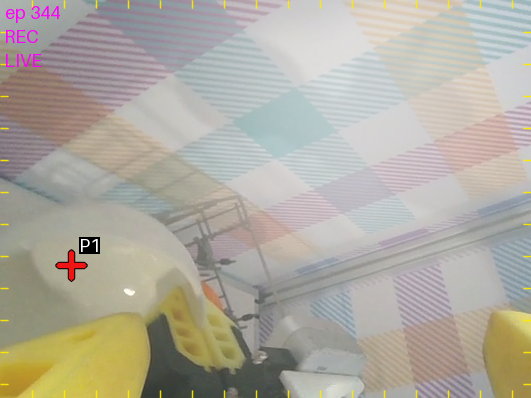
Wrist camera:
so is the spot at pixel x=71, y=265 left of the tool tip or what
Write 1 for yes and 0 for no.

1

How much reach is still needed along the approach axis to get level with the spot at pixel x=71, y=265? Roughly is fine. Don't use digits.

one hundred thirty-three millimetres

